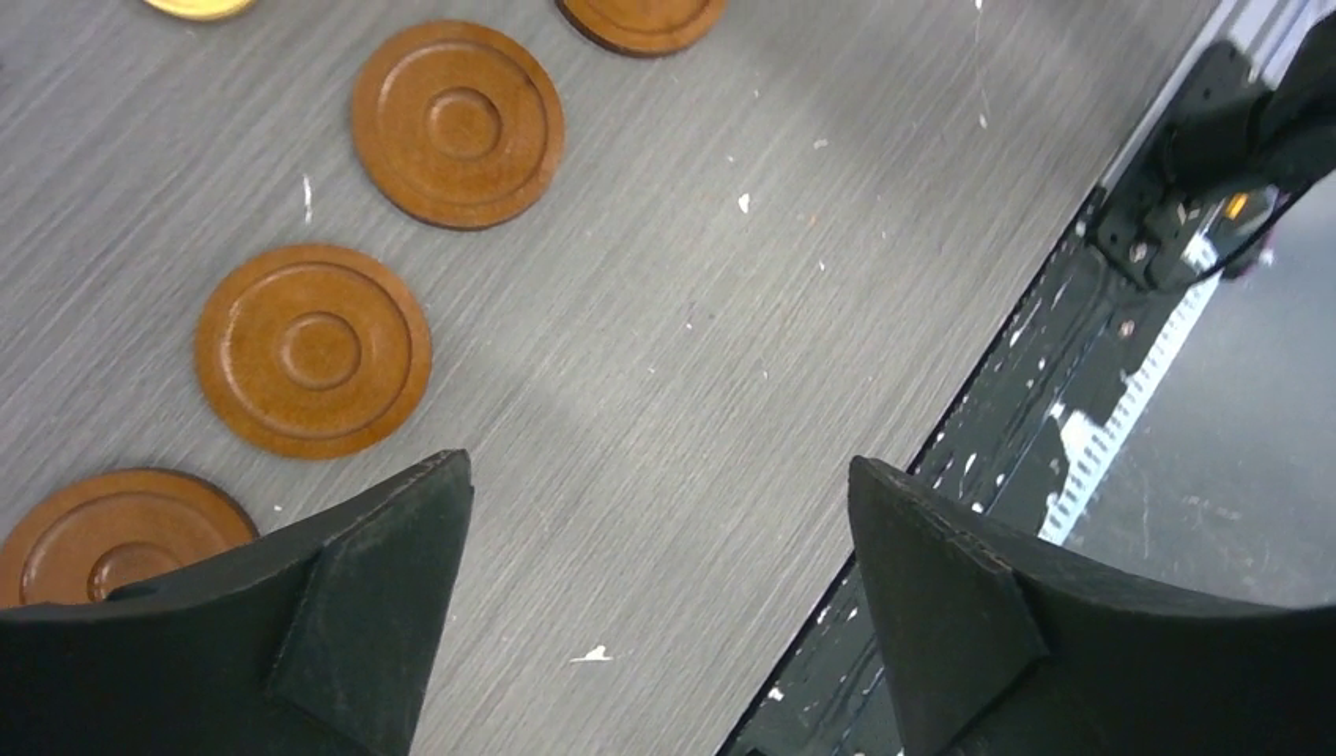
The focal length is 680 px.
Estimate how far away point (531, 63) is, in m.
0.37
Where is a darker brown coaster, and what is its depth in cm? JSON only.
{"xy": [457, 103], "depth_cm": 36.4}
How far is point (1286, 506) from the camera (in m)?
0.53
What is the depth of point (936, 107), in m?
0.45
